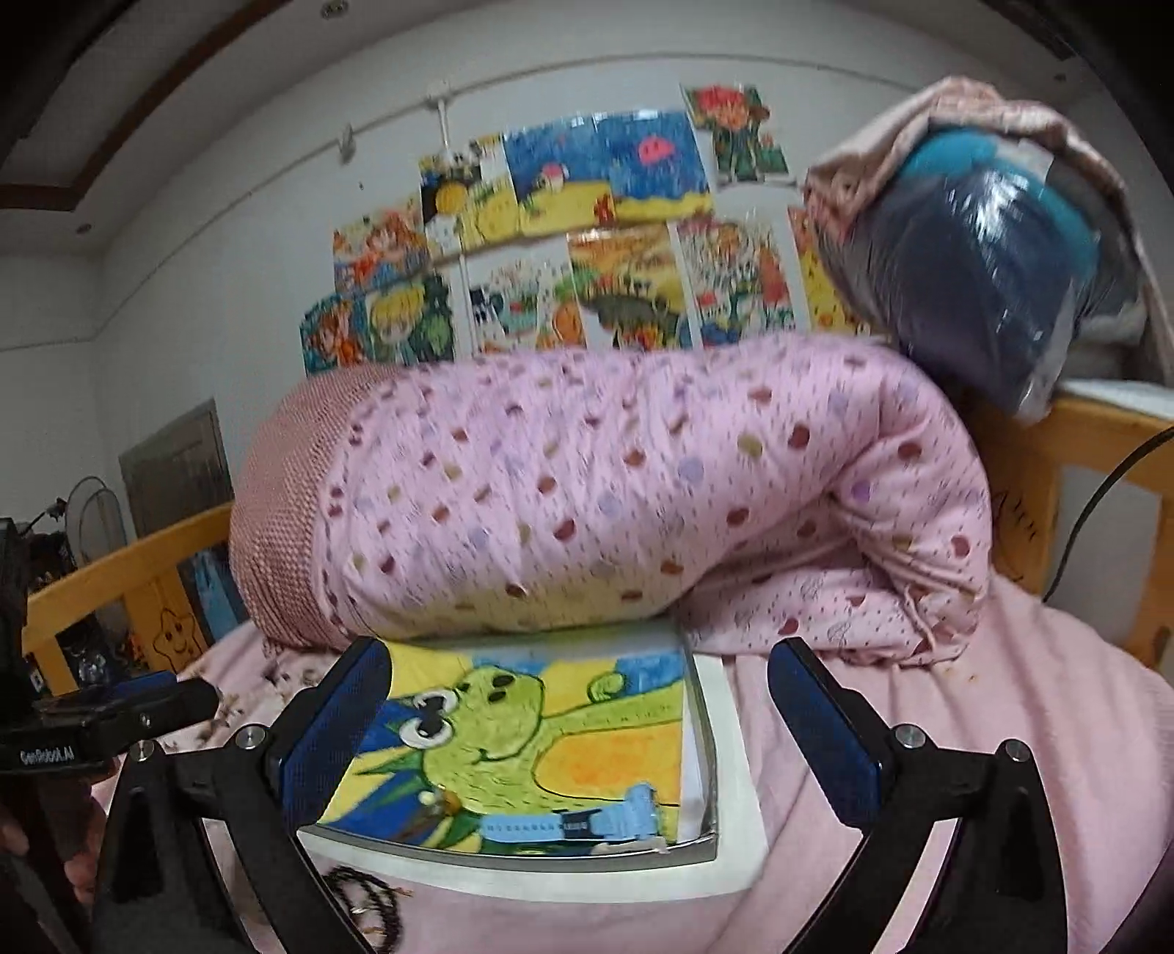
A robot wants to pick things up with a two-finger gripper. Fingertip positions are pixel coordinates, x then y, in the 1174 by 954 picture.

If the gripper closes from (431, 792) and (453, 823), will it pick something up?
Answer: Yes

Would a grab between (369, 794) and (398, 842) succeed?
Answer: No

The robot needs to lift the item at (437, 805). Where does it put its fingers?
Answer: [[426, 785], [464, 829]]

